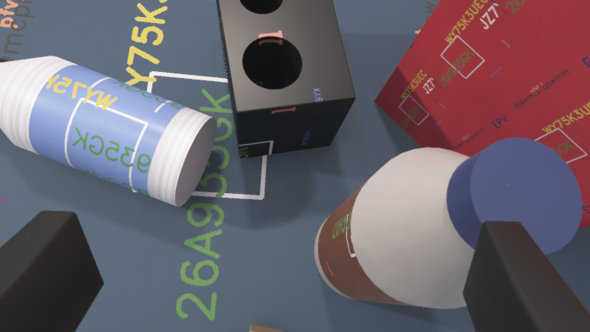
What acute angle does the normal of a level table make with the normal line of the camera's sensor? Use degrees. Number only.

17

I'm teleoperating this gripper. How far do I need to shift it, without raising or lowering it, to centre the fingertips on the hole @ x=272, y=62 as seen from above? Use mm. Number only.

100

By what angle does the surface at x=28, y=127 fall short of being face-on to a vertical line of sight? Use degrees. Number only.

44

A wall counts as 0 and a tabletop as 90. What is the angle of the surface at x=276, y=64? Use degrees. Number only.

0

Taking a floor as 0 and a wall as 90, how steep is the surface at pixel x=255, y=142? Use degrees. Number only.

90

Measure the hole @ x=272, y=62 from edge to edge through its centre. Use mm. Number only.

29

